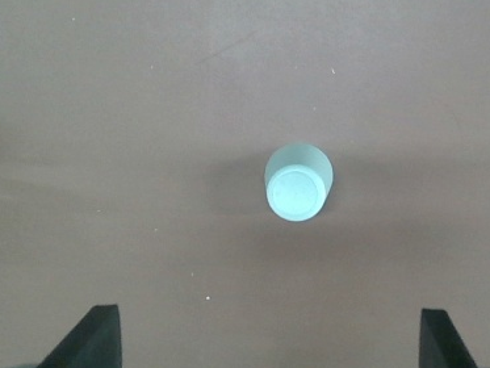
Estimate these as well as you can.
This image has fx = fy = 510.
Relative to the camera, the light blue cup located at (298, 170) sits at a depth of 48.4 centimeters.
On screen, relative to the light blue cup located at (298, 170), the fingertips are lower.
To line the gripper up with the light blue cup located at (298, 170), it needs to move 0.4 centimeters to the right.
